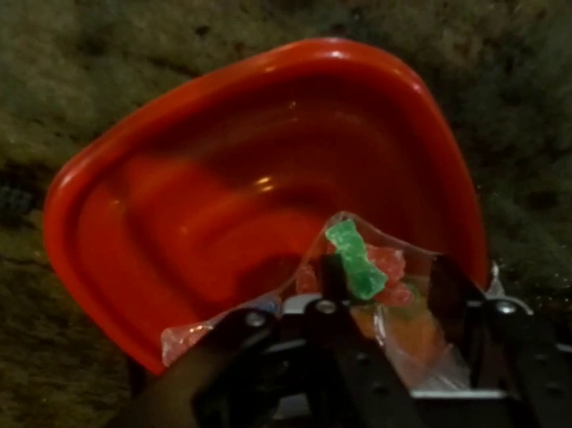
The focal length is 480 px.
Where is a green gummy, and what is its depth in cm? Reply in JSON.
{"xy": [364, 277], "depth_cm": 16.8}
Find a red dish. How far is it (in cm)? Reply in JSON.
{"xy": [298, 137], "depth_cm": 16.1}
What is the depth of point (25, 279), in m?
0.200
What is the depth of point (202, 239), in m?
0.183
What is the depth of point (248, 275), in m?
0.195
